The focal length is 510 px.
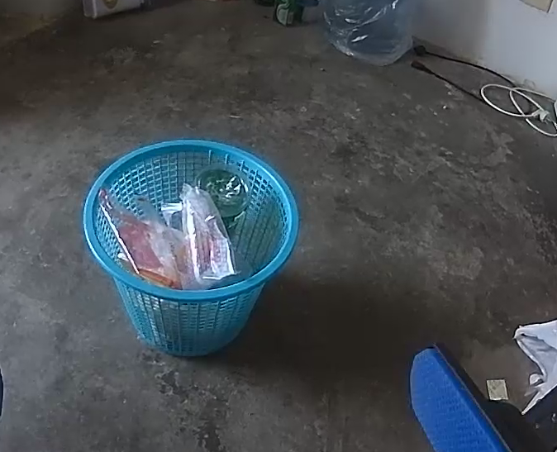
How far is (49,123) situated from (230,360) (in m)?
0.651

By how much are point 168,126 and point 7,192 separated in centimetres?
36.3

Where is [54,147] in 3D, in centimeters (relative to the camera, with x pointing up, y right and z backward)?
(16.0, -44.8, -95.0)

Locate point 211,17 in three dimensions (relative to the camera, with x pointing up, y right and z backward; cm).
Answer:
(61.3, -18.5, -140.3)

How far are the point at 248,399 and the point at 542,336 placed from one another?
0.488m

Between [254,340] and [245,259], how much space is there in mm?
164

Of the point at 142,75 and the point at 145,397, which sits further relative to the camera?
the point at 142,75

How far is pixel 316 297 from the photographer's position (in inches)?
31.96

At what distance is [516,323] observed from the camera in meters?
0.835

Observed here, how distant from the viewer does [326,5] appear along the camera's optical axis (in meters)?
1.352

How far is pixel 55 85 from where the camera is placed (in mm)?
1087

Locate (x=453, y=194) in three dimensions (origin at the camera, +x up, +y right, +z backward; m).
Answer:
(0.064, 0.373, -1.037)

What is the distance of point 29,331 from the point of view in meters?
0.682

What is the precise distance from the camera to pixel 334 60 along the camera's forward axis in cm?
133.2

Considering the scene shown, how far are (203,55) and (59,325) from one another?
2.681 ft

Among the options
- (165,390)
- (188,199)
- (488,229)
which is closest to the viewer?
(188,199)

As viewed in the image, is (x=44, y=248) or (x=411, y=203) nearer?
(x=44, y=248)

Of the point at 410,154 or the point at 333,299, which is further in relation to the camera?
the point at 410,154

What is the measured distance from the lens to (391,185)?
1.023m

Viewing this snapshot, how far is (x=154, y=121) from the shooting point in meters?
1.044

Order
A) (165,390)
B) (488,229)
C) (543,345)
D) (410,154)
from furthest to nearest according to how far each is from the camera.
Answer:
(410,154)
(488,229)
(543,345)
(165,390)

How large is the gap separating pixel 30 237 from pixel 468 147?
0.977 metres

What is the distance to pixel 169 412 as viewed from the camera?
0.647 m
